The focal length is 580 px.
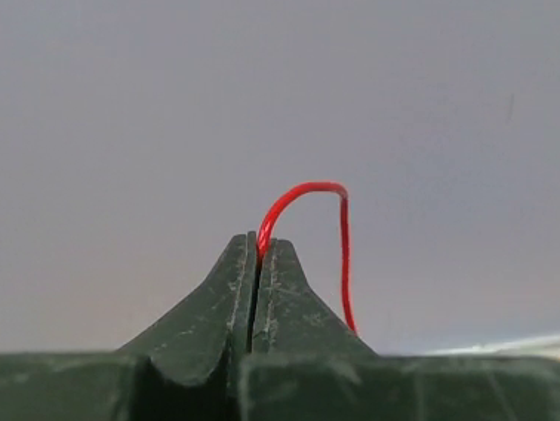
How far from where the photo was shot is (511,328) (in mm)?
724

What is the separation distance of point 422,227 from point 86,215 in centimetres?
35.5

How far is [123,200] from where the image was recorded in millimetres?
590

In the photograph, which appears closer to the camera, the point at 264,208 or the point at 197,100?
the point at 197,100

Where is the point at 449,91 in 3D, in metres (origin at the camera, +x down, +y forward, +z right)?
(-0.113, 0.540, 0.160)

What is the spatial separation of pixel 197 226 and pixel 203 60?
181 millimetres

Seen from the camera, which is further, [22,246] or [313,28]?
[22,246]

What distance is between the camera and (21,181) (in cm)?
57.1

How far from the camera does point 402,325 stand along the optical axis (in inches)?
27.98

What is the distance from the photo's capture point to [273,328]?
0.087 m

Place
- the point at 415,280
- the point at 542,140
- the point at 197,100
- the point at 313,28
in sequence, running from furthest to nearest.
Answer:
the point at 415,280 > the point at 542,140 > the point at 197,100 > the point at 313,28

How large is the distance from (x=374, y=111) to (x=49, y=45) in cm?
29.7

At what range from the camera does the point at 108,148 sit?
55.6cm

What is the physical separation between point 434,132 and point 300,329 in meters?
0.509

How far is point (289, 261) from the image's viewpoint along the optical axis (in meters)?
0.123

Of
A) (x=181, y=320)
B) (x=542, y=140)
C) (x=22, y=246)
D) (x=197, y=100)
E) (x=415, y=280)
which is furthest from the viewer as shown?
(x=415, y=280)

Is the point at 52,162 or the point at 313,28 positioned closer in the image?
the point at 313,28

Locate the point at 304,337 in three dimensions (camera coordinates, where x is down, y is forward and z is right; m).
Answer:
(0.018, 0.084, 0.004)

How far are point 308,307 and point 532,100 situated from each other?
0.526 m

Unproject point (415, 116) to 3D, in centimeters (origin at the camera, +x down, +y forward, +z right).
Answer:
(-9.1, 55.3, 13.1)

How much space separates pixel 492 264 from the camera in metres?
0.664

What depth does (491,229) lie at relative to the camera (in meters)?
0.635

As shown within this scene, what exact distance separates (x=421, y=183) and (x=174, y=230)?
263 millimetres
